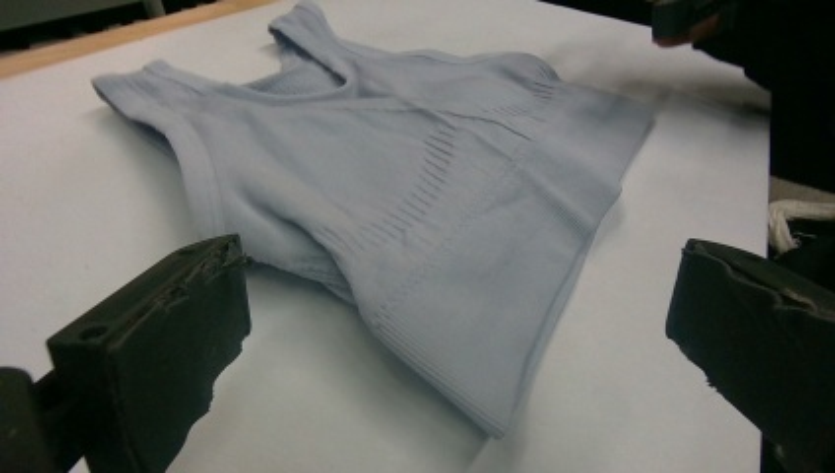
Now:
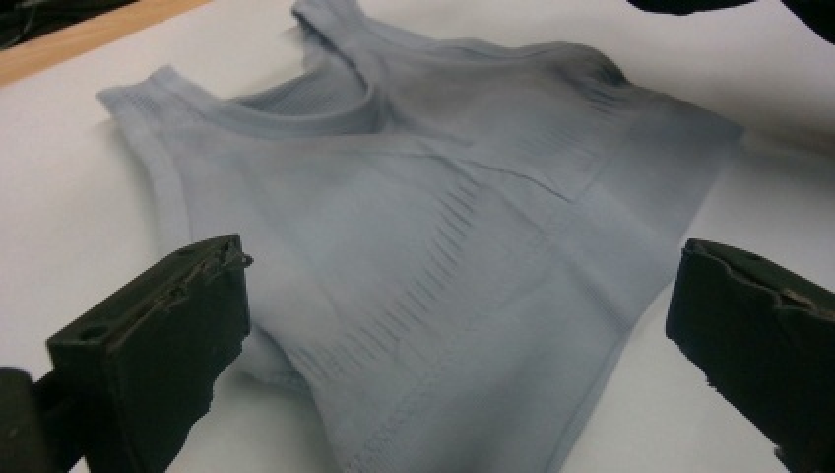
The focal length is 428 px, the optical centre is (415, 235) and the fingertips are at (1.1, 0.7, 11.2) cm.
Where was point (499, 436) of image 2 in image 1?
[497, 306]
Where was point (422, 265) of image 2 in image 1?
[416, 184]
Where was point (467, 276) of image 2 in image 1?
[455, 191]
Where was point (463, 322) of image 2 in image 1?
[456, 222]
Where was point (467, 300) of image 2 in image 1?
[457, 207]
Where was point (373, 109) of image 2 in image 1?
[352, 92]
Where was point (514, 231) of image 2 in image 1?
[489, 159]
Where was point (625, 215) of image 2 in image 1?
[575, 153]
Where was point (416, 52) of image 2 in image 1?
[381, 59]
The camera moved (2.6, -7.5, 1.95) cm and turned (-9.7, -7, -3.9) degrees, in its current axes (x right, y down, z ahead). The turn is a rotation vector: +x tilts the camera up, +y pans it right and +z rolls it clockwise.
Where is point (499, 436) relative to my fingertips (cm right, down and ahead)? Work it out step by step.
Same point in image 1: (497, 306)
Lens distortion: small
Corrected for the turn = (497, 306) rotated by (9.7, 7, 3.9) degrees = (549, 241)
Parallax in y = 241 − 436 = -195 px
Pixels from centre = 241 − 235 = 6 px
Depth = (focal length × move down − pixels from centre × move ahead) / parallax = (428 × (-7.5) − 6 × 1.95) / (-195) = (-3210 − 11.7) / (-195) = -3221.7 / (-195) = 16.5 cm
Right of the camera = (x − centre x) × depth / focal length = (499 − 415) × 16.5 / 428 = 3.2 cm
Down from the camera = (y − centre y) × depth / focal length = (436 − 235) × 16.5 / 428 = 7.7 cm
Offset = (right, down, depth) − fingertips = (3.2, 7.7, 16.5) − (1.1, 0.7, 11.2) = (2.1, 7.0, 5.3) cm
Would the fingertips close on that exact spot? no
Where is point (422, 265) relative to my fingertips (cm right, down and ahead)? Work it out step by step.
Same point in image 1: (416, 184)
Lens distortion: small
Corrected for the turn = (416, 184) rotated by (9.7, 7, 3.9) degrees = (476, 109)
Parallax in y = 109 − 265 = -156 px
Pixels from centre = 109 − 235 = -126 px
Depth = (focal length × move down − pixels from centre × move ahead) / parallax = (428 × (-7.5) − (-126) × 1.95) / (-156) = (-3210 − (-245.7)) / (-156) = -2964.3 / (-156) = 19.0 cm
Right of the camera = (x − centre x) × depth / focal length = (422 − 415) × 19.0 / 428 = 0.3 cm
Down from the camera = (y − centre y) × depth / focal length = (265 − 235) × 19.0 / 428 = 1.3 cm
Offset = (right, down, depth) − fingertips = (0.3, 1.3, 19.0) − (1.1, 0.7, 11.2) = (-0.8, 0.6, 7.8) cm
Would the fingertips close on that exact spot? no
